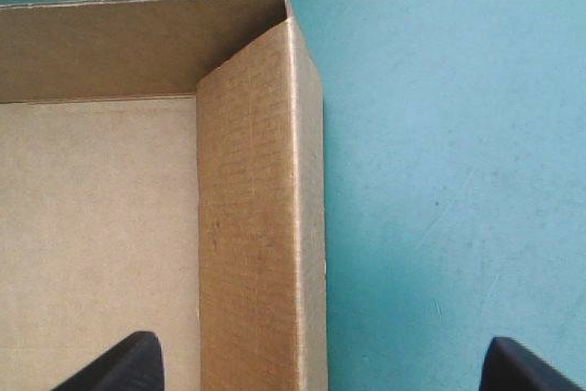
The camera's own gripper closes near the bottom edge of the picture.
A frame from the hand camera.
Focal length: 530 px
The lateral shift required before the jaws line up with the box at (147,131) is 9.7 cm left.
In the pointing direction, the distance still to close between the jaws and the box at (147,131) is 20.2 cm.
